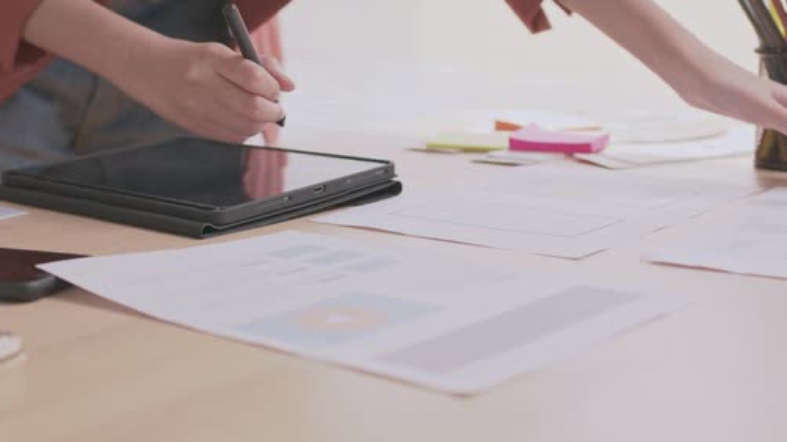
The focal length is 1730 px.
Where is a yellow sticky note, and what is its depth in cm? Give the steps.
Location: (471, 141)
Endpoints: (428, 141), (507, 141)
Apparent size = 507 - 428 = 79 px
Physical size ≈ 6.8 cm
Distance = focal length * physical size / apparent size = 1730 * 6.8 / 79 = 148.9 cm
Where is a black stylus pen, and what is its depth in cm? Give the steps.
Location: (242, 38)
Endpoints: (226, 3), (284, 124)
Apparent size = sqrt((284 - 226)^2 + (124 - 3)^2) = 134 px
Physical size ≈ 9.4 cm
Distance = focal length * physical size / apparent size = 1730 * 9.4 / 134 = 121.4 cm
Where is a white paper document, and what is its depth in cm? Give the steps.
Location: (370, 307)
Endpoints: (46, 270), (667, 312)
Apparent size = sqrt((667 - 46)^2 + (312 - 270)^2) = 622 px
Physical size ≈ 35.0 cm
Distance = focal length * physical size / apparent size = 1730 * 35.0 / 622 = 97.3 cm
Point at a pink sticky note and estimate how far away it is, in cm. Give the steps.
Location: (557, 141)
Endpoints: (511, 138), (609, 141)
Apparent size = sqrt((609 - 511)^2 + (141 - 138)^2) = 98 px
Physical size ≈ 8.2 cm
Distance = focal length * physical size / apparent size = 1730 * 8.2 / 98 = 144.8 cm
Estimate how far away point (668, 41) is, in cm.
137.2
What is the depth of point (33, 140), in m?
1.53
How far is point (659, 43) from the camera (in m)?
1.38
